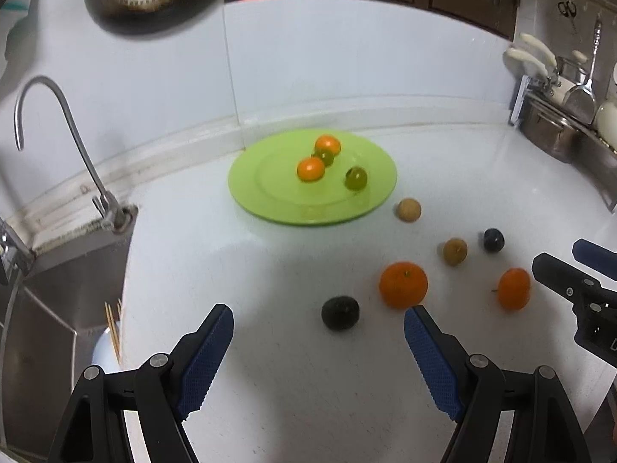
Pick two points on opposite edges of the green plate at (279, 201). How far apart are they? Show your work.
True size ≈ 21.6 cm
Edges: (227, 177), (397, 177)
Size in the image = 397 − 227 = 170 px
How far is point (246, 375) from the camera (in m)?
0.176
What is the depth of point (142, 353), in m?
0.179
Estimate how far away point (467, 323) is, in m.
0.198
